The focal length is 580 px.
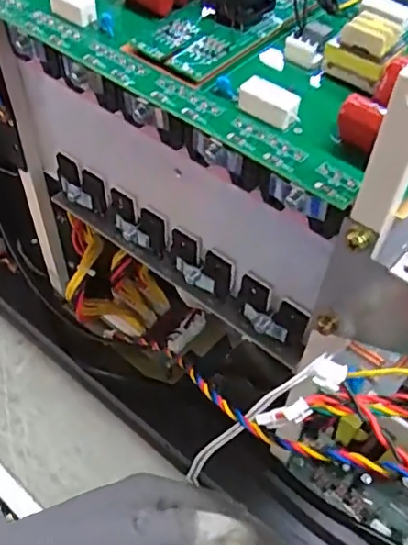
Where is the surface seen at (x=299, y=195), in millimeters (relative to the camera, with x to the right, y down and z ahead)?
(36, -28, 222)

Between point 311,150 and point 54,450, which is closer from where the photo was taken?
point 311,150

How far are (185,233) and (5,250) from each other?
0.702ft

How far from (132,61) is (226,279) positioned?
0.370 ft

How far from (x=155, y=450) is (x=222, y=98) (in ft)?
0.82

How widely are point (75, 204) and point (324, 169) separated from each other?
179 mm

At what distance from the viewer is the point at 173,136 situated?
0.836ft

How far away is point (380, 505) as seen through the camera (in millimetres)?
365

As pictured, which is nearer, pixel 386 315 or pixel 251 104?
pixel 251 104

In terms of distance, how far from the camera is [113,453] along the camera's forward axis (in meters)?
0.40

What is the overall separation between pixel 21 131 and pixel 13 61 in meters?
0.05

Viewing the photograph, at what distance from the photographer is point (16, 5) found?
282 mm

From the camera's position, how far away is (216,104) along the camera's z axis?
238mm

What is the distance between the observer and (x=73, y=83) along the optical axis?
279 millimetres

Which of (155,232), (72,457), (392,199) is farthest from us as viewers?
(72,457)

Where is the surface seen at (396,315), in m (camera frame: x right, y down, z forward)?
(0.093, 0.021, 0.284)

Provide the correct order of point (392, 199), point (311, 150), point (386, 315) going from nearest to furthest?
1. point (392, 199)
2. point (311, 150)
3. point (386, 315)

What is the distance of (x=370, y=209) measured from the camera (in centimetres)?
20.2

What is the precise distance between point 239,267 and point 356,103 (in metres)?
0.11

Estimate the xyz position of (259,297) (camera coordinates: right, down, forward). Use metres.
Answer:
(0.028, 0.013, 0.289)

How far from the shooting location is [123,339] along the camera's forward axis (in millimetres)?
424

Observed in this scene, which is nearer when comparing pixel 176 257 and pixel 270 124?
pixel 270 124

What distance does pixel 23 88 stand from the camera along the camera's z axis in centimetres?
32.0
